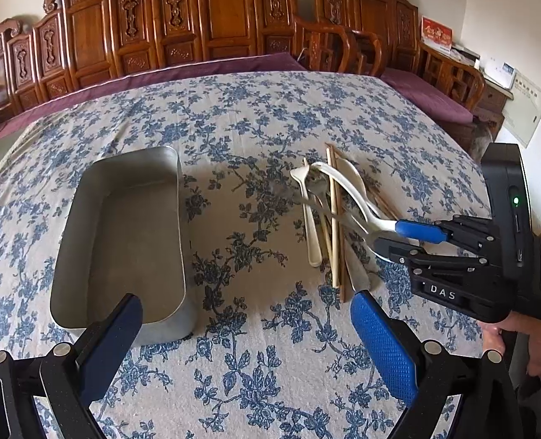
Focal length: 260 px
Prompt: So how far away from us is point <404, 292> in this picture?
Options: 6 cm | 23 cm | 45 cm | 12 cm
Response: 23 cm

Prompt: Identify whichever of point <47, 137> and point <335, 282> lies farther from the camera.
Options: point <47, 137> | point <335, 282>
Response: point <47, 137>

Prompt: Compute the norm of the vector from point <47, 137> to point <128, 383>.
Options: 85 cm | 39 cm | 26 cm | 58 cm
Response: 58 cm

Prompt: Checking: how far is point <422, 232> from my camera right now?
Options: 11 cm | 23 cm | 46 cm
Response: 23 cm

